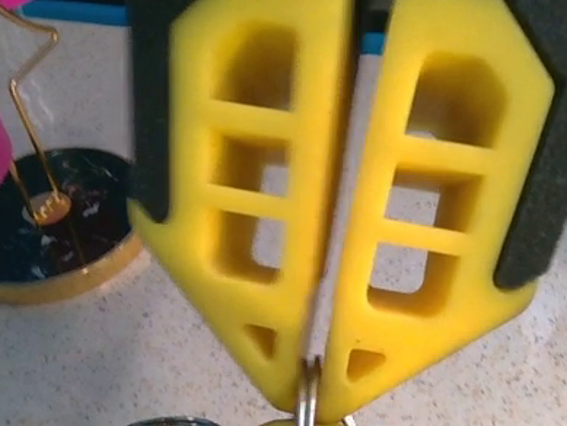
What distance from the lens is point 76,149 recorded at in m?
0.489

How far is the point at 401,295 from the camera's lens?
7.9 centimetres

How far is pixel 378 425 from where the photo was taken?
0.324 metres

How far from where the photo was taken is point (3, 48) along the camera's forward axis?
0.665 metres

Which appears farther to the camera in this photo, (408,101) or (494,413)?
(494,413)

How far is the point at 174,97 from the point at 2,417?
0.332 m

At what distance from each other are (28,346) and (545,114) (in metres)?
0.376

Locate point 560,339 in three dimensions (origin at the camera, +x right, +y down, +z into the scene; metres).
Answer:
(0.183, 0.083, 0.364)

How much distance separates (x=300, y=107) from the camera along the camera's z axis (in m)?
0.068

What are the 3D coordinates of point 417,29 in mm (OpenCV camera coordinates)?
(15, -20, 62)

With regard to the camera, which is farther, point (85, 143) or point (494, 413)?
point (85, 143)

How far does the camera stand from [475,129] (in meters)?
0.070

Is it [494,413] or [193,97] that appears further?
[494,413]

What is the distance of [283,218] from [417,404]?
0.967ft

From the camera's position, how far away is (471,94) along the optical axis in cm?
6.8

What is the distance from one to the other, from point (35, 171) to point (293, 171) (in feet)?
1.454

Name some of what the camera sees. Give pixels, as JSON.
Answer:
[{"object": "keyring", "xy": [306, 400]}]

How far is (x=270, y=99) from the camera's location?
0.281ft
